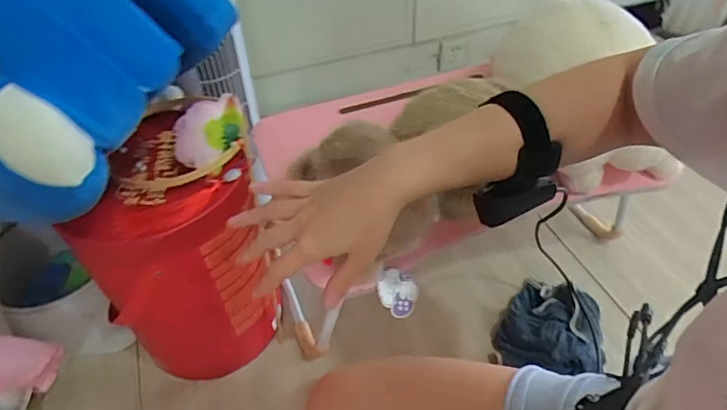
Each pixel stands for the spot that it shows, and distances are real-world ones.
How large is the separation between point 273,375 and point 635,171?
2.071 ft

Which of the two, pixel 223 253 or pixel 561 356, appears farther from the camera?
pixel 561 356

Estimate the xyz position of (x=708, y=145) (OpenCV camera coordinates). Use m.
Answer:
(0.231, -0.040, 0.321)

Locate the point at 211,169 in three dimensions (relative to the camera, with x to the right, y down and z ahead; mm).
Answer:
(-183, -42, 574)

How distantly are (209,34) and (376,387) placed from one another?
1.528 feet

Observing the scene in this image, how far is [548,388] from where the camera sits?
1.739ft

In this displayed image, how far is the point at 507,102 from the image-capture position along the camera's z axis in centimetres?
38.6

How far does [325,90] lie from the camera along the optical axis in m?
1.470

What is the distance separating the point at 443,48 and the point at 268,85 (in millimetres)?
529

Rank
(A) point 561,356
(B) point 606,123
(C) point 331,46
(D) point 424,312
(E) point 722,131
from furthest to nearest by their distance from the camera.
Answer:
(C) point 331,46 > (D) point 424,312 > (A) point 561,356 > (B) point 606,123 > (E) point 722,131

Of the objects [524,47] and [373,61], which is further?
[373,61]

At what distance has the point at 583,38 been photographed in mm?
774

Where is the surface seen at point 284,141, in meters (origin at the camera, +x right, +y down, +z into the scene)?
(-0.153, -0.122, 0.927)

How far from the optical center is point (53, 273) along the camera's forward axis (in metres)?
0.813

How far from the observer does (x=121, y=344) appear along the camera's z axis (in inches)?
31.86

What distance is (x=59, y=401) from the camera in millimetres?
722

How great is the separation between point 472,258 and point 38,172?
2.337 ft

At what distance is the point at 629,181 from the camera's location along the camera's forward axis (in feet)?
2.256

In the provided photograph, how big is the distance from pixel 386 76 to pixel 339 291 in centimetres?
114.6

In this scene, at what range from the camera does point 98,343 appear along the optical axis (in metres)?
0.797

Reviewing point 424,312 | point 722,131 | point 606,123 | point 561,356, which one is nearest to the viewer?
point 722,131

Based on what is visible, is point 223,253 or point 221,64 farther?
point 221,64

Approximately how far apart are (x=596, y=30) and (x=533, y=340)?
1.660 feet
